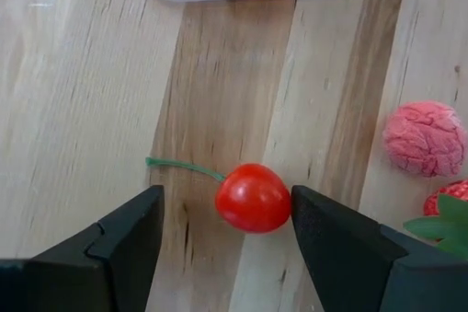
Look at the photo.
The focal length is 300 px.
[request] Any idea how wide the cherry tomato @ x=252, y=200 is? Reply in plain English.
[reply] To fit around the cherry tomato @ x=252, y=200, the fingers should spread 2.5 centimetres.
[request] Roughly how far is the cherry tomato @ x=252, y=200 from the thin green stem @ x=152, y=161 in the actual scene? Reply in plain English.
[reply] The Euclidean distance from the cherry tomato @ x=252, y=200 to the thin green stem @ x=152, y=161 measures 4.1 centimetres.
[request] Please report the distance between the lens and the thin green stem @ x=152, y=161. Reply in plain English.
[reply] Measured from the camera, the thin green stem @ x=152, y=161 is 11.4 centimetres away.
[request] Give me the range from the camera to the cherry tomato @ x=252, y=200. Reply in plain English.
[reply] The cherry tomato @ x=252, y=200 sits 10.0 centimetres from the camera.
